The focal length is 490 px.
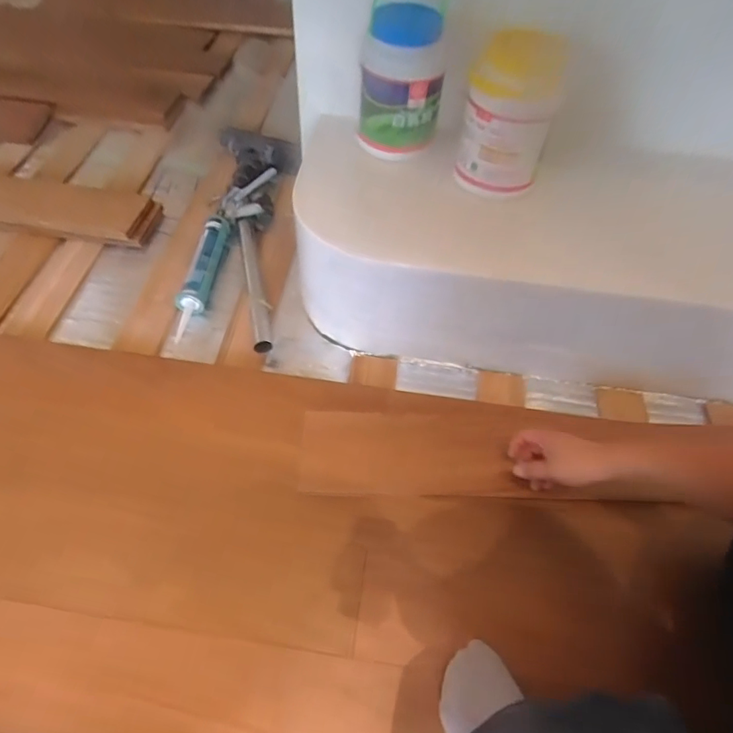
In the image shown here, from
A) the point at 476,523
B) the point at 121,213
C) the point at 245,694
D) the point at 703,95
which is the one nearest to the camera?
the point at 245,694

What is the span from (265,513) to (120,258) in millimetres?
704

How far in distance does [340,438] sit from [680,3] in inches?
30.01

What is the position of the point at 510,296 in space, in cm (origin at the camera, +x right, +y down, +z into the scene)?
(22.6, -11.0, 76.8)

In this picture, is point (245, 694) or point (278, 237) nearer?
point (245, 694)

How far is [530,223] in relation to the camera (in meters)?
1.03

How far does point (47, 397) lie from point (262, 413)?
0.36 m

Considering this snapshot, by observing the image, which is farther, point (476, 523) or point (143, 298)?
point (143, 298)

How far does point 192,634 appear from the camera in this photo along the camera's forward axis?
0.61m

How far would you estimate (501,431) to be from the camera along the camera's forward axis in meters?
0.80

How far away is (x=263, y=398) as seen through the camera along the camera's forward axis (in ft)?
2.69

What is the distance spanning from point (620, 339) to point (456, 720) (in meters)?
0.61

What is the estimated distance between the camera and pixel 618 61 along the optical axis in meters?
0.68

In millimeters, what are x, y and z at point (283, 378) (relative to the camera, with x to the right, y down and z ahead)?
(-147, 22, 867)

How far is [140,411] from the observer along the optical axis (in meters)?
0.81

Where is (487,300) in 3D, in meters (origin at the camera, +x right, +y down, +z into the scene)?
(0.194, -0.105, 0.781)

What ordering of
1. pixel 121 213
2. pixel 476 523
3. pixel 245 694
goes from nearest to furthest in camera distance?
pixel 245 694 < pixel 476 523 < pixel 121 213

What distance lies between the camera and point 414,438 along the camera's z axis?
782 millimetres

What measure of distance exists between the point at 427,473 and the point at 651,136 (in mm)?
733

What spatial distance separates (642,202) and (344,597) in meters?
0.98

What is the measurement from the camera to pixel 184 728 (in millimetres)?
557

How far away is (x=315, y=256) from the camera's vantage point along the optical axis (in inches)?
30.99
